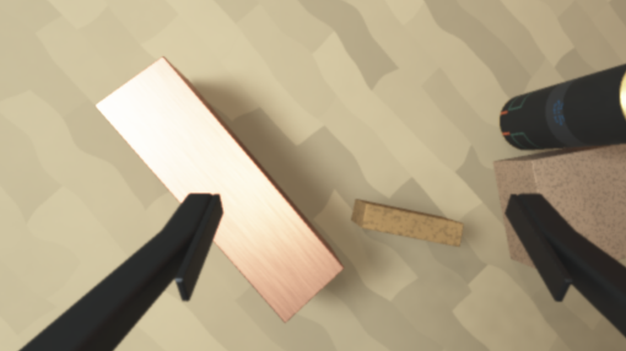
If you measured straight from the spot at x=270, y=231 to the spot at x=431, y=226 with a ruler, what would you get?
Roughly 0.125 metres.
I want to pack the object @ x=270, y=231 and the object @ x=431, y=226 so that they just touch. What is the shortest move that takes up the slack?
Roughly 0.028 metres.
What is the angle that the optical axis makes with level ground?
Roughly 85 deg.
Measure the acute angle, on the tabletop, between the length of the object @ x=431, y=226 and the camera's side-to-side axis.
Roughly 12 deg.
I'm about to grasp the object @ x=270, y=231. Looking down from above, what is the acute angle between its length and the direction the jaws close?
Roughly 49 deg.
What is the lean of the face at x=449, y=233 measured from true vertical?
Roughly 90 deg.
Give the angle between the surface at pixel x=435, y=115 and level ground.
Roughly 0 deg.
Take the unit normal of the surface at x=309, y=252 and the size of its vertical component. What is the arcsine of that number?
Roughly 90 deg.
